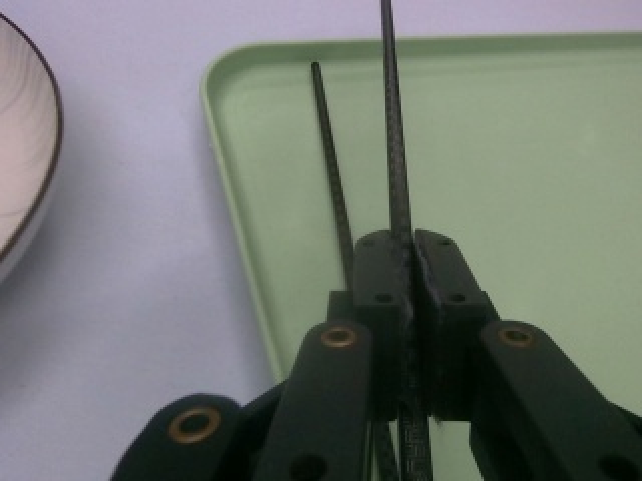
### Based on this photo, what's the distance between the surface at (301, 321) and the surface at (346, 359)?
92 millimetres.

### Based on this photo, what's the distance between the glossy green tray at (588, 181) and the surface at (476, 395)?
191 millimetres.

### Based on this photo, what's the distance between the surface at (185, 391) and the surface at (61, 377)?
36 millimetres.

### Based on this photo, what's the distance between the surface at (299, 327) and the surface at (235, 285)?
28 millimetres.

### Distance from camera: which is greater, the surface at (235, 285) or the glossy green tray at (588, 181)?
The glossy green tray at (588, 181).

